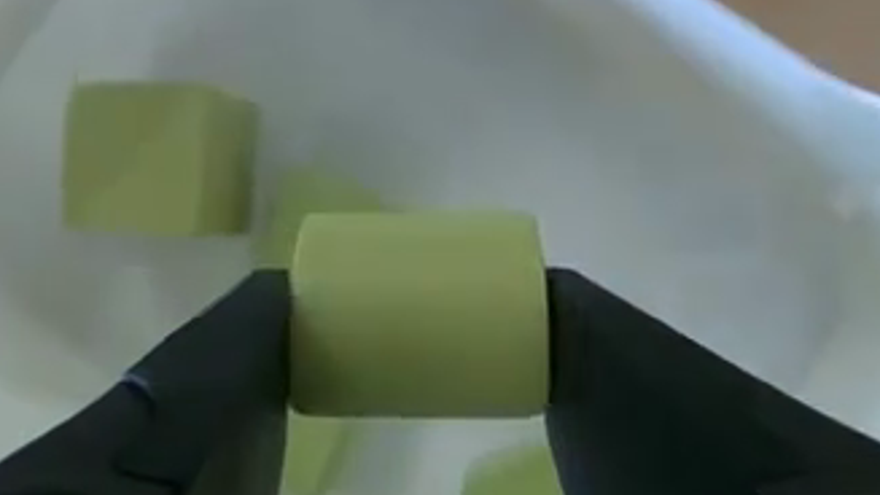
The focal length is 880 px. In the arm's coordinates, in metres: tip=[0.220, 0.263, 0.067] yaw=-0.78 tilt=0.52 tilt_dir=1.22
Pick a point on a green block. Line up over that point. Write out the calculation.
Green block: at (415, 310)
Spot straight below the gripper: (423, 315)
Offset right in the image ~ 0.002 m
Offset up in the image ~ 0.001 m
Image right, in the arm's axes = (cos(yaw), sin(yaw)) = (cos(-0.78), sin(-0.78)) = (0.711, -0.703)
Image up, in the arm's axes = (-sin(yaw), cos(yaw)) = (0.703, 0.711)
Move = offset right * image right + offset up * image up = 0.002 * (0.711, -0.703) + 0.001 * (0.703, 0.711) = (0.002, -0.001) m
New position = tip + move = (0.220, 0.263) + (0.002, -0.001) = (0.222, 0.262) m
Distance to move = sqrt(0.002**2 + (-0.001)**2) = 0.002 m
Lined up before moving (within 0.02 m)? 0.002 < 0.02, so yes
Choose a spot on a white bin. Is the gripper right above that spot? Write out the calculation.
White bin: at (606, 25)
Spot straight below the gripper: (423, 315)
Offset right in the image ~ 0.028 m
Offset up in the image ~ 0.053 m
Image right, in the arm's axes = (cos(yaw), sin(yaw)) = (cos(-0.78), sin(-0.78)) = (0.711, -0.703)
Image up, in the arm's axes = (-sin(yaw), cos(yaw)) = (0.703, 0.711)
Move = offset right * image right + offset up * image up = 0.028 * (0.711, -0.703) + 0.053 * (0.703, 0.711) = (0.057, 0.018) m
New position = tip + move = (0.220, 0.263) + (0.057, 0.018) = (0.277, 0.281) m
Distance to move = sqrt(0.057**2 + 0.018**2) = 0.060 m
Lined up (within 0.02 m)? 0.060 >= 0.02, so no
